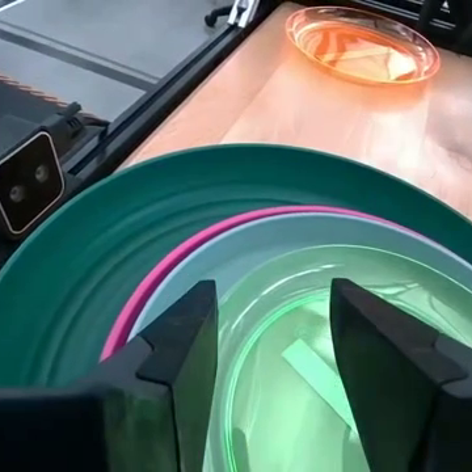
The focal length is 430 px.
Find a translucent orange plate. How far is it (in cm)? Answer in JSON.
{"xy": [365, 46], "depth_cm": 43.8}
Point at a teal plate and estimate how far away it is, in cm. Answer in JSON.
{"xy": [70, 275], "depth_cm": 18.1}
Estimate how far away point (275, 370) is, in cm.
17.0
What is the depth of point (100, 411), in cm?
3.5
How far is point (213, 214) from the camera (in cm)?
22.2
